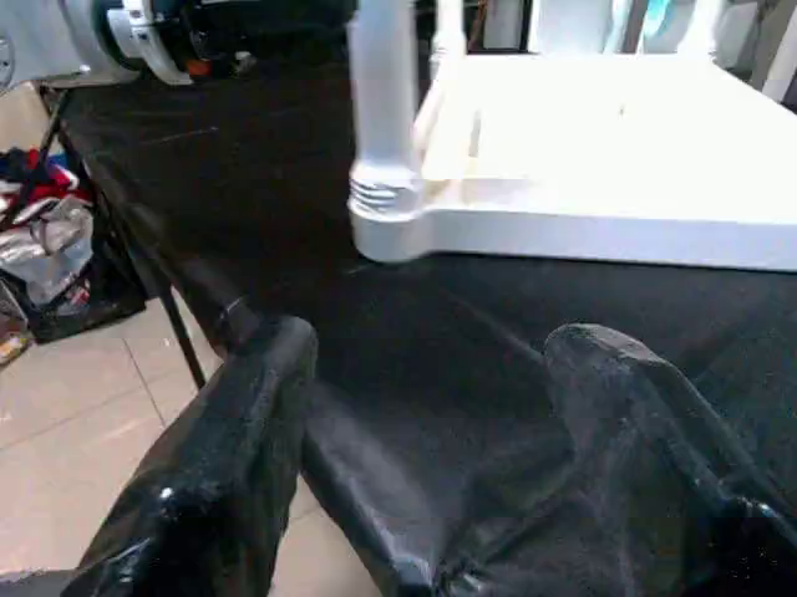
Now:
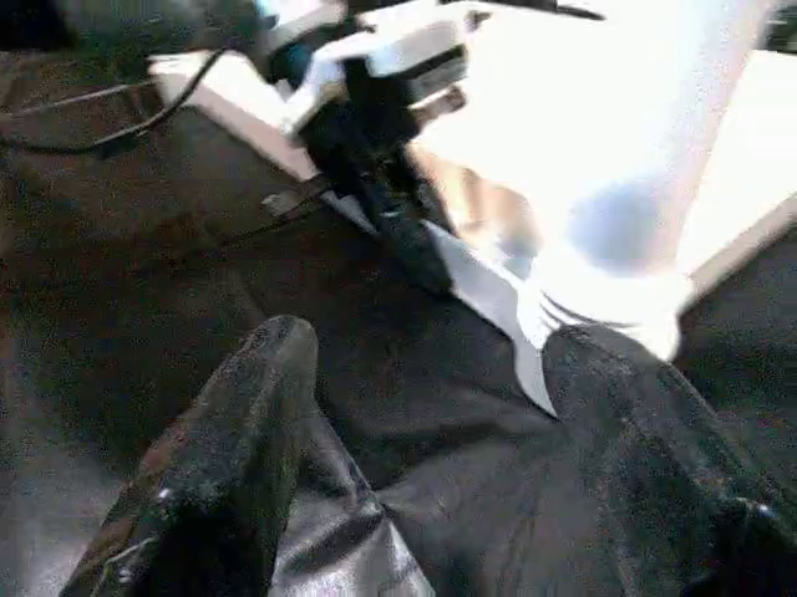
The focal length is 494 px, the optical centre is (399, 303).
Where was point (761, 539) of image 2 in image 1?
on the gripper
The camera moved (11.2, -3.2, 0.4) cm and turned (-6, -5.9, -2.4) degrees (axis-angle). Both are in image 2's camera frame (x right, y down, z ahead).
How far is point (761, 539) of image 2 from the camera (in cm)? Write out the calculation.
Same point in image 1: it moves with the camera, so can't triangulate
Depth: about 5.5 cm
